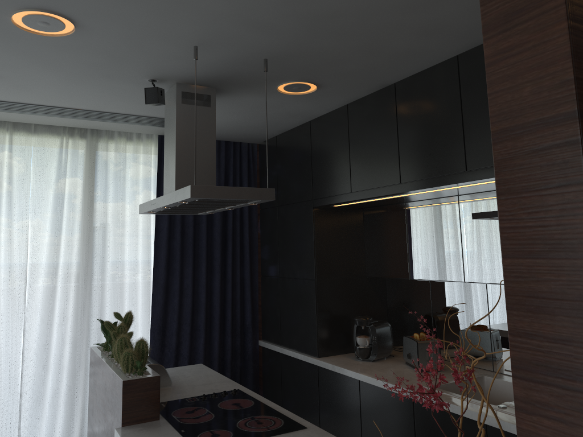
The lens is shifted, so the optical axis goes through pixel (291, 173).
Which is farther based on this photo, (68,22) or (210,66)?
(210,66)

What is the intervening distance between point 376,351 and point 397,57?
203 cm

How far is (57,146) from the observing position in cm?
400

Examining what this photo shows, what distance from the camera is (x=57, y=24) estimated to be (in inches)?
86.4

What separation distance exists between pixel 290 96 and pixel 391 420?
6.84ft

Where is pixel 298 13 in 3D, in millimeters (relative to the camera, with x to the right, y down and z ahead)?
(31, -687, 2163)

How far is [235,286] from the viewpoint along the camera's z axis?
177 inches

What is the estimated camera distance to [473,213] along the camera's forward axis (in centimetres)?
310

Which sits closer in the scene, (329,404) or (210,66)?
(210,66)

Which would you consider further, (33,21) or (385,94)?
(385,94)

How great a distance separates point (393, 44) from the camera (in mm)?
2517

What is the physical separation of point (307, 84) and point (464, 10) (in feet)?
3.72

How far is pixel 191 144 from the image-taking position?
2.98 meters

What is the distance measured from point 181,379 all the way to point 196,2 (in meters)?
2.30

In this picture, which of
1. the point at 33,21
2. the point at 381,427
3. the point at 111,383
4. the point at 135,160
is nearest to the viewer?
the point at 33,21

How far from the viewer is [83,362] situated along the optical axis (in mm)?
3849

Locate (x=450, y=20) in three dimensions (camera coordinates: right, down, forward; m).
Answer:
(0.72, -0.69, 2.26)

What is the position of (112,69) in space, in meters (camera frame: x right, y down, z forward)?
(-0.98, -0.57, 2.76)

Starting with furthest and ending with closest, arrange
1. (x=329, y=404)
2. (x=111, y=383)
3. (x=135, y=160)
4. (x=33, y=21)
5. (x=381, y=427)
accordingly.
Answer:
(x=135, y=160) > (x=329, y=404) > (x=381, y=427) > (x=111, y=383) > (x=33, y=21)

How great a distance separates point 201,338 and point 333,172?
1.87 meters

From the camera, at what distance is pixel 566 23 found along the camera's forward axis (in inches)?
21.1

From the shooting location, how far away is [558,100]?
0.54 meters

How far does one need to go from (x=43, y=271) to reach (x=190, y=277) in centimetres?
113
